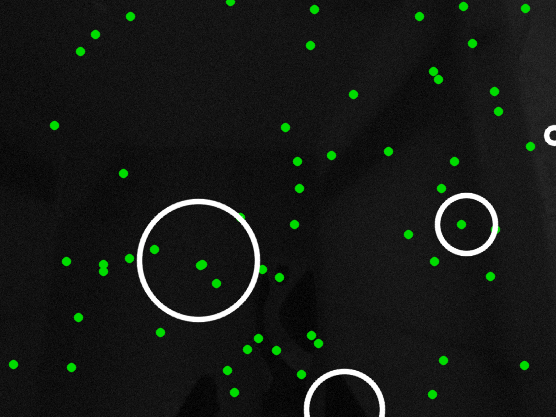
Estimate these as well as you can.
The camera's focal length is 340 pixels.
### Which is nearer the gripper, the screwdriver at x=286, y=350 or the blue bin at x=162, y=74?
screwdriver

